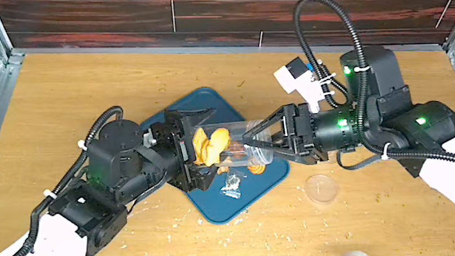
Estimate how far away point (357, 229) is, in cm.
91.7
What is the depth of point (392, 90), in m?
0.580
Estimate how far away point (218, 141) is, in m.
0.718
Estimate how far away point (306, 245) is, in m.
0.904
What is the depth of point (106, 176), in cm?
58.0
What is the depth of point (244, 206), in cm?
93.9
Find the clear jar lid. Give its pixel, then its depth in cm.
(321, 188), 97.3 cm
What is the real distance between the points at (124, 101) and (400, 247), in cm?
67.3
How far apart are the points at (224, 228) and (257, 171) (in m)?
0.141
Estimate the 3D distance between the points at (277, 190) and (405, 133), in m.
0.472
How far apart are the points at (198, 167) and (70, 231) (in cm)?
24.3
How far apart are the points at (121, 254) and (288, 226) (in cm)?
32.9
